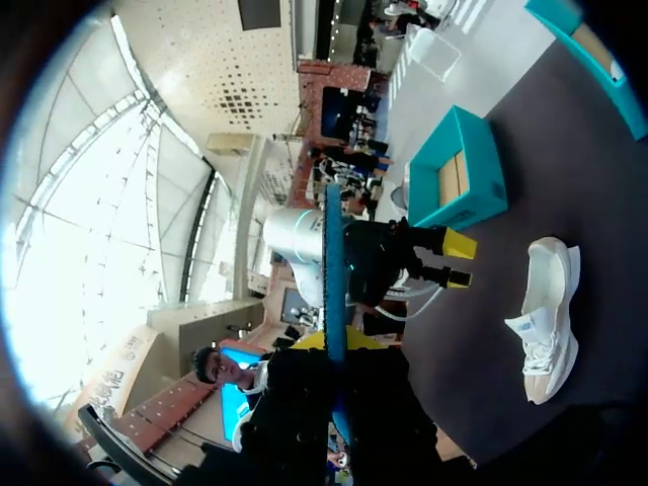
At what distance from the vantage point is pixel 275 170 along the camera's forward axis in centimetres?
686.3

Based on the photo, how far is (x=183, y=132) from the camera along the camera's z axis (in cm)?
575.3

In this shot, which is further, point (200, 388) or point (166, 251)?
point (166, 251)

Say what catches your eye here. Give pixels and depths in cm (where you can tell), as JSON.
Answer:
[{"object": "shoe", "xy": [548, 314]}, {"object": "shoebox", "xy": [471, 171], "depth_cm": 39.4}]

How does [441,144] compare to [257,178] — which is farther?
[257,178]

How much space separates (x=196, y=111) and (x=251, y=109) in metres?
2.393

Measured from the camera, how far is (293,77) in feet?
15.919

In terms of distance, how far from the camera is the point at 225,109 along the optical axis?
5.680 m

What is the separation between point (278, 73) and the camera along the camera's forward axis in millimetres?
4722

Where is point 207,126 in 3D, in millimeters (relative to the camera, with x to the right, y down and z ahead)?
(-5001, -4650, 5929)

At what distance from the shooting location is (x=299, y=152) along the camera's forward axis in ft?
20.750

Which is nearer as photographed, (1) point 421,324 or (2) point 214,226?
(1) point 421,324

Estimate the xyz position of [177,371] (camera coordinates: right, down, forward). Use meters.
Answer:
(-4.406, 3.334, 3.827)

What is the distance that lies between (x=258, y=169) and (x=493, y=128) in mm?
7291

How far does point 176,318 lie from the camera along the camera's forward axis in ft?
15.719

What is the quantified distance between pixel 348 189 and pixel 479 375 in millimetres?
5389

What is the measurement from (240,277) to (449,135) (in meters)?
7.756

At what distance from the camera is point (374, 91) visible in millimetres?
4933
